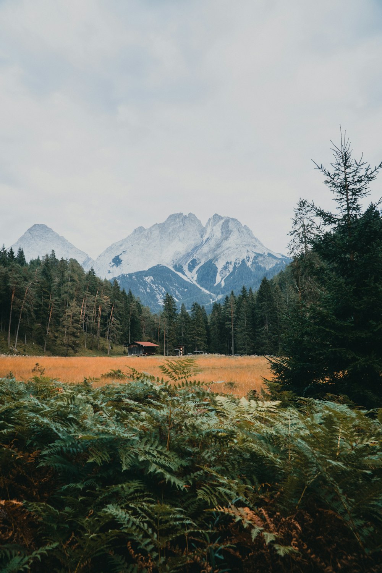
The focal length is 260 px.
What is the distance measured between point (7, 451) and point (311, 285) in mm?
20372

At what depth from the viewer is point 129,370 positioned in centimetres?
1664

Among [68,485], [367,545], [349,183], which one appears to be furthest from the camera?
[349,183]

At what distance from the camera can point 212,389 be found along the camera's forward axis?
9391 millimetres

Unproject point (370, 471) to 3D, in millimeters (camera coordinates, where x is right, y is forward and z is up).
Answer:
(1065, 1542, -1101)

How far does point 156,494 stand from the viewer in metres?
1.88

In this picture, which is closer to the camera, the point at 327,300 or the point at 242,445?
the point at 242,445

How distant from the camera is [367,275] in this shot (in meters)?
6.43

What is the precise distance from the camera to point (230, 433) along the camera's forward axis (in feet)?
8.16

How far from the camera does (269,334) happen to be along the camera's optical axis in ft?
180

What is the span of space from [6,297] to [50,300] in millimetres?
7760

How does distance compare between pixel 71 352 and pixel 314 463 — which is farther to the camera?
pixel 71 352

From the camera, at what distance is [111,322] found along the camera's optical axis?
217 feet

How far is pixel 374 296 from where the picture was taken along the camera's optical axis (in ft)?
19.6

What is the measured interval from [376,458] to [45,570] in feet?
6.99

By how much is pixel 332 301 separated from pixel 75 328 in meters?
56.3

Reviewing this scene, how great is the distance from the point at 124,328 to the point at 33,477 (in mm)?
77941

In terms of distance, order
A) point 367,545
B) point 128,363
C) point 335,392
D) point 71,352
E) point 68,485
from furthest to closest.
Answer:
point 71,352
point 128,363
point 335,392
point 68,485
point 367,545

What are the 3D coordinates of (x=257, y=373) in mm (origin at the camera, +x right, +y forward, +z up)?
(4407, 17172, -5746)

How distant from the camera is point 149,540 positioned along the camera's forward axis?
1.38 metres

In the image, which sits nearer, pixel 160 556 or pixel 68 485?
pixel 160 556

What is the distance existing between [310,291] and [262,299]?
41.4 m

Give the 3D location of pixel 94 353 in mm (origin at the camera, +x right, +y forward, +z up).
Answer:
(-21837, 59031, -15151)
